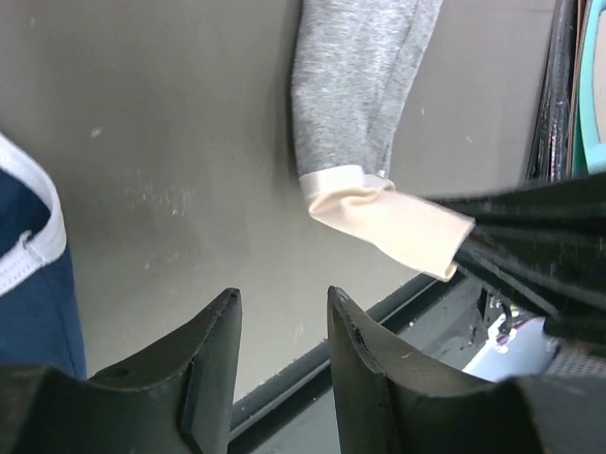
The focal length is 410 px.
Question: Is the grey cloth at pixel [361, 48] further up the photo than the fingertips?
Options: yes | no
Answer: yes

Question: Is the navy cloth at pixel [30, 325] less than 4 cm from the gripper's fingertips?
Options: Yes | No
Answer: No

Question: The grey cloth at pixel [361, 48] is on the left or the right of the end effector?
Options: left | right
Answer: right

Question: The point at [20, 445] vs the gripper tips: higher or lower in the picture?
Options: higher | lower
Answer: lower

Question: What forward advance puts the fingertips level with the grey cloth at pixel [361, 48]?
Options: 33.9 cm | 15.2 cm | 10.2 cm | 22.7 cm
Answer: 10.2 cm

